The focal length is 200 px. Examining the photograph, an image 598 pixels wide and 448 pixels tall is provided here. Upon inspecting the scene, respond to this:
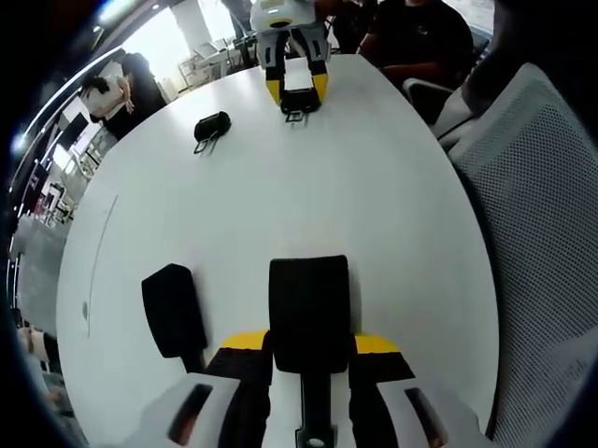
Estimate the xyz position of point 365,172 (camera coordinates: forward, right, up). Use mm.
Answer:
(177, 55, 64)

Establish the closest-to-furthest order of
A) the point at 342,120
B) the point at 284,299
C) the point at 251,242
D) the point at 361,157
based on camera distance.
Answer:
1. the point at 284,299
2. the point at 251,242
3. the point at 361,157
4. the point at 342,120

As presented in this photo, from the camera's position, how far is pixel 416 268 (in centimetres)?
13.6

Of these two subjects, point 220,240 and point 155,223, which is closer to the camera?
point 220,240

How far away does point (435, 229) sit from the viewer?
0.146 meters

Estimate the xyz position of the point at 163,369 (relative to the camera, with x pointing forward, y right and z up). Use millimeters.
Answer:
(124, -145, -131)

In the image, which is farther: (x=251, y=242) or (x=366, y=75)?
(x=366, y=75)

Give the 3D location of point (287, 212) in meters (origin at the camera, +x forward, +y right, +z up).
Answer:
(0.171, -0.018, 0.023)

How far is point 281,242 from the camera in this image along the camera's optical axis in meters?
0.160

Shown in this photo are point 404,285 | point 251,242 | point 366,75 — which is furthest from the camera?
point 366,75

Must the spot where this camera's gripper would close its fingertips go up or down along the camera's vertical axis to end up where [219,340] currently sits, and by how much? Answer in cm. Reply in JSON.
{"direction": "down", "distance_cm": 2.4}

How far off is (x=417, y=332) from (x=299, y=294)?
9.4cm

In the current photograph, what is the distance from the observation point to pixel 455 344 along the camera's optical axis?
106 mm

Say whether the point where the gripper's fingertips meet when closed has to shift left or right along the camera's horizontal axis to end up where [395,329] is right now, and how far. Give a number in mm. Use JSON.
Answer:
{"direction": "right", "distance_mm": 59}

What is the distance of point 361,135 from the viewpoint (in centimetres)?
19.9

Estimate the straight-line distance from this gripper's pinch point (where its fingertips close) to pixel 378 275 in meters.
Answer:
0.062

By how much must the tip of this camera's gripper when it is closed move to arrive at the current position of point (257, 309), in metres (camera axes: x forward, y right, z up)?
(0.025, -0.042, 0.004)

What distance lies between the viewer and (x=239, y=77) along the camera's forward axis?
36.3cm

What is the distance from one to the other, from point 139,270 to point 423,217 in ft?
1.015

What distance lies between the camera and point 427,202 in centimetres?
15.7

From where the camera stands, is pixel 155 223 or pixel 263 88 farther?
pixel 263 88

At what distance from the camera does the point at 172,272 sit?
5.28 inches

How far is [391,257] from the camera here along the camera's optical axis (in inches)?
5.63

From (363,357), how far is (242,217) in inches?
5.91

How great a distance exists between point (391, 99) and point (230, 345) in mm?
348

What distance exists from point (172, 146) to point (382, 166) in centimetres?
34.2

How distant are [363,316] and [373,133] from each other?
0.196m
